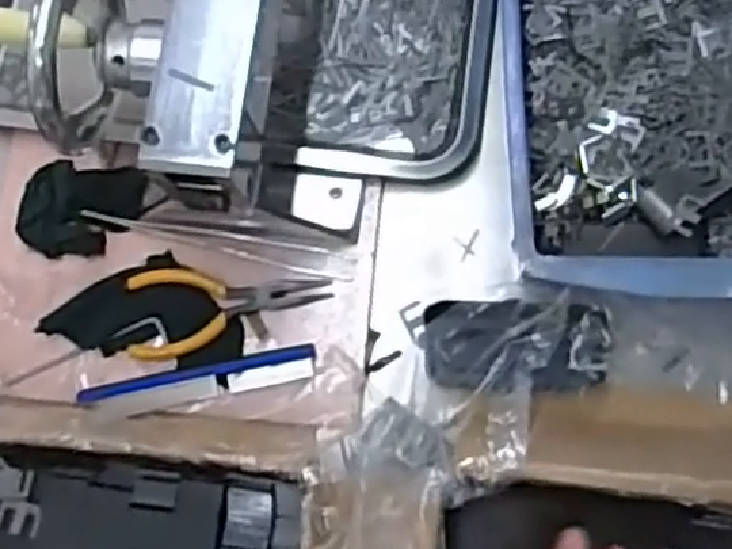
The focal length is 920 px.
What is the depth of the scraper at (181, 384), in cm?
56.0
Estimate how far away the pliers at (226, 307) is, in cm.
57.1
